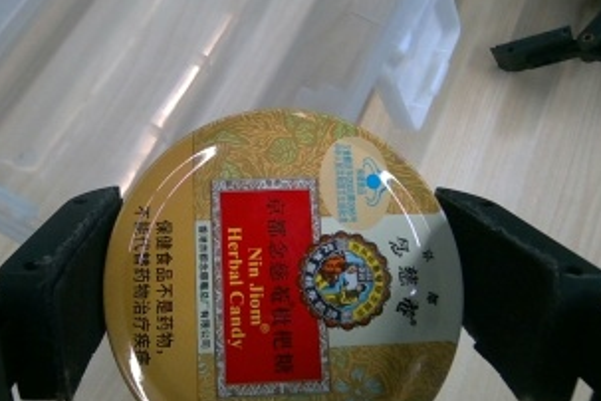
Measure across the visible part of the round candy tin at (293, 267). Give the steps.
Physical size ≈ 6.2 cm
Edges: (108, 267), (459, 267)
Apparent size = 459 − 108 = 351 px
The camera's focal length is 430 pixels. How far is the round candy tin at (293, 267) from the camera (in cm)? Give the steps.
Distance from the camera = focal length × physical size / apparent size = 430 × 6.2 / 351 = 7.6 cm
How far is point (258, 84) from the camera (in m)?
0.271
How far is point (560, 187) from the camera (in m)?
0.261
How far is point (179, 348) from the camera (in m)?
0.072
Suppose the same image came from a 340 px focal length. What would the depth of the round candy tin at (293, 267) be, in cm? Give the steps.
Distance from the camera = focal length × physical size / apparent size = 340 × 6.2 / 351 = 6.0 cm
